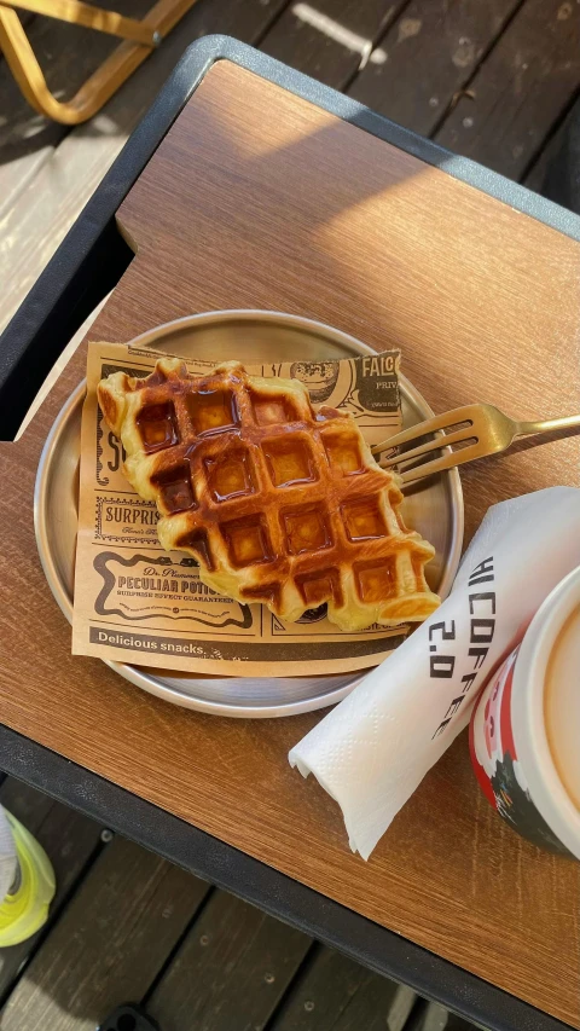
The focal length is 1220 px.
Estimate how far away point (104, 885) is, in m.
0.612
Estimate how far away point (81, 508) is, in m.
0.418
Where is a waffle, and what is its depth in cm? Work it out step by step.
Position in the image: (270, 493)
Edge pixels: (108, 377), (429, 612)
Apparent size = √((429 − 108)² + (612 − 377)²) = 398 px
Physical size ≈ 14.0 cm
Depth = focal length × physical size / apparent size = 1220 × 14.0 / 398 = 42.9 cm
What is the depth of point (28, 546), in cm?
41.8
